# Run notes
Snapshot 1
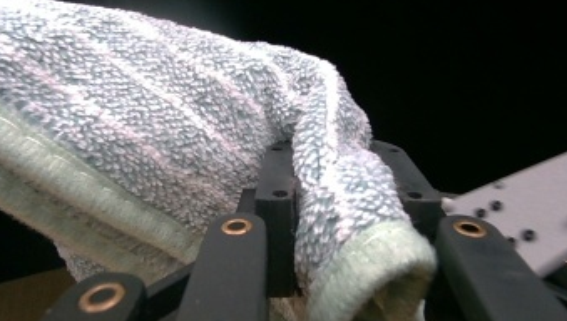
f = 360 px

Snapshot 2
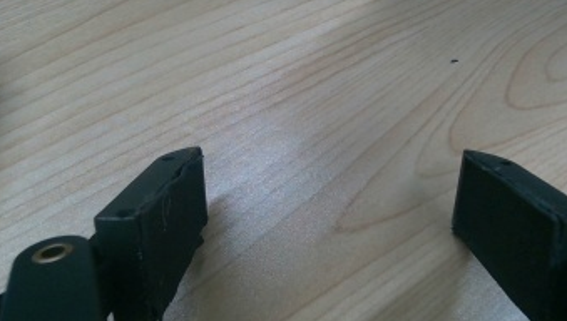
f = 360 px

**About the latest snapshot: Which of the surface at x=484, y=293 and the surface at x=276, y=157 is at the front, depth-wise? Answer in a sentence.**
Looking at the surface at x=484, y=293 and the surface at x=276, y=157, what sits nearer the lens is the surface at x=484, y=293.

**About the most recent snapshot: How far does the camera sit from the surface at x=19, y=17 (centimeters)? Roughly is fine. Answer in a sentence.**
The depth of the surface at x=19, y=17 is 15 cm.

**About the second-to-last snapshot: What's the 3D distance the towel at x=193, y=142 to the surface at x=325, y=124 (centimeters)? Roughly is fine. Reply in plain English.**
Straight-line distance, the towel at x=193, y=142 to the surface at x=325, y=124: 4 cm.

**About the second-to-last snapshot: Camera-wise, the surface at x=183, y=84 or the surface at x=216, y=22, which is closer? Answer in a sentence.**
Comparing the surface at x=183, y=84 with the surface at x=216, y=22, the nearer to the camera is the surface at x=183, y=84.

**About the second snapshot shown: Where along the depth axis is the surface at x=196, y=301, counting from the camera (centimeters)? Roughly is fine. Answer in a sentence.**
In camera coordinates, the surface at x=196, y=301 has a depth of 9 cm.

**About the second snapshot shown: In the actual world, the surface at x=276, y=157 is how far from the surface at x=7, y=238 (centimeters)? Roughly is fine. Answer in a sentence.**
The surface at x=276, y=157 and the surface at x=7, y=238 sit about 8 cm from each other.

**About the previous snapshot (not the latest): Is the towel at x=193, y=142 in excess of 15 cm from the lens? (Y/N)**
N

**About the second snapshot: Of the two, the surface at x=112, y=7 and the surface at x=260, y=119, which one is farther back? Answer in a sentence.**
As for the surface at x=112, y=7 and the surface at x=260, y=119, the farther away is the surface at x=112, y=7.

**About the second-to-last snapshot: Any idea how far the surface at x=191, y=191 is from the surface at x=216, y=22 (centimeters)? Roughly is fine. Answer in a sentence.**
As the crow flies, the surface at x=191, y=191 to the surface at x=216, y=22 is 140 cm.

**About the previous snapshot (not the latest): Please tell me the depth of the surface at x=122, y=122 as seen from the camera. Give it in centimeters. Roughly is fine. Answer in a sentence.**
Measured from the camera, the surface at x=122, y=122 is 10 cm away.

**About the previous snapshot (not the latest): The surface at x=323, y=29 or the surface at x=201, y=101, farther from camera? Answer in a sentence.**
For the surface at x=323, y=29 versus the surface at x=201, y=101, the deeper object is the surface at x=323, y=29.

